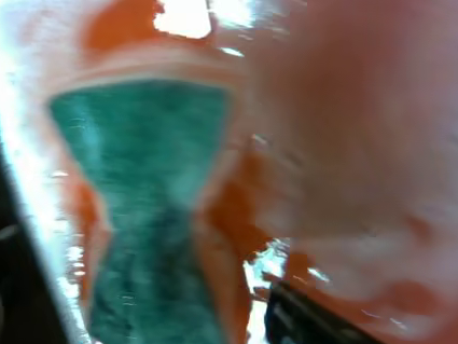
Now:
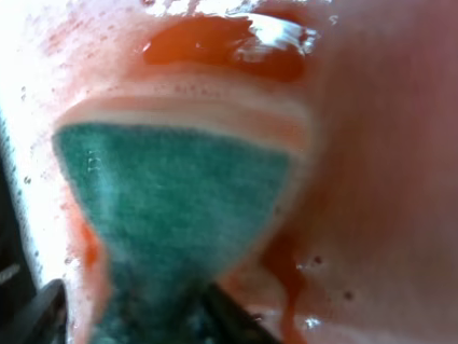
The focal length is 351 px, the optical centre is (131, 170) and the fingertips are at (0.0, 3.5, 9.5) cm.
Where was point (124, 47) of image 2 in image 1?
[82, 31]
